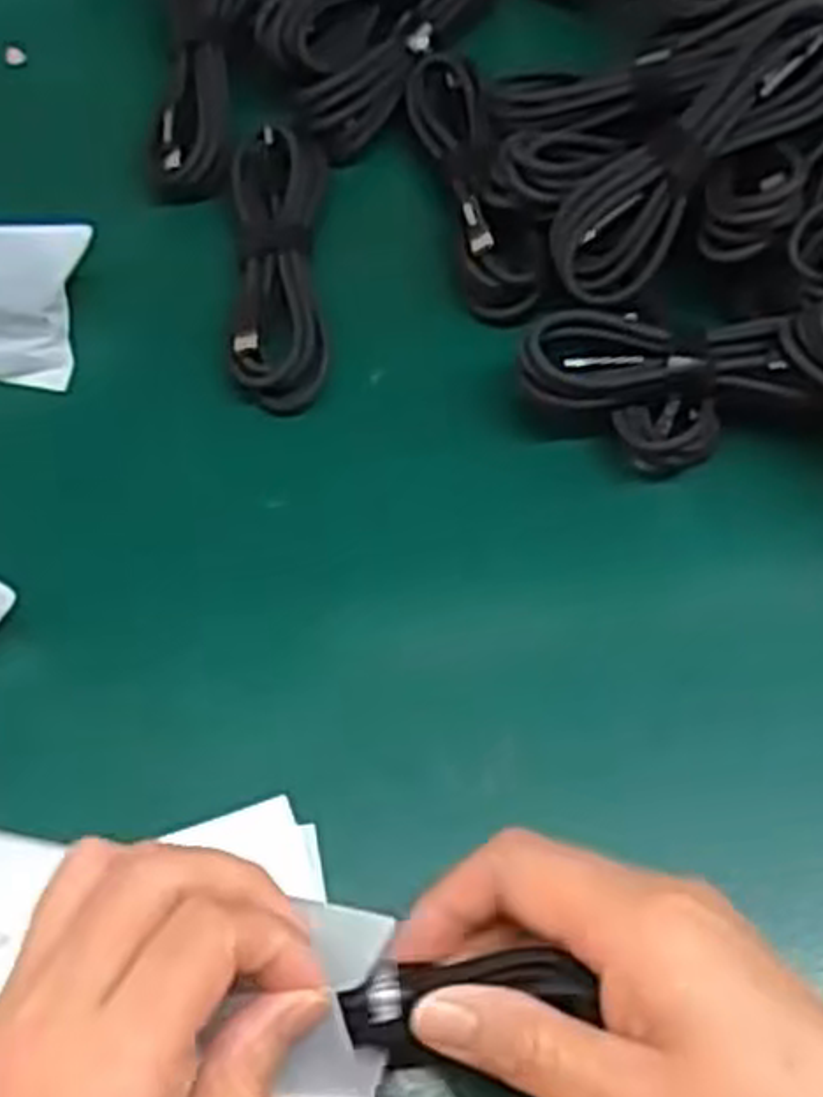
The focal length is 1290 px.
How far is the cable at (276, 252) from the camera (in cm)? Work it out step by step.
Endpoints: (278, 124), (276, 416)
Actual size ≈ 10.5 cm
Size in the image = √((278 - 276)² + (416 - 124)²) = 292 px
Distance = focal length · actual size / size in the image = 1290 · 10.5 / 292 = 46.4 cm
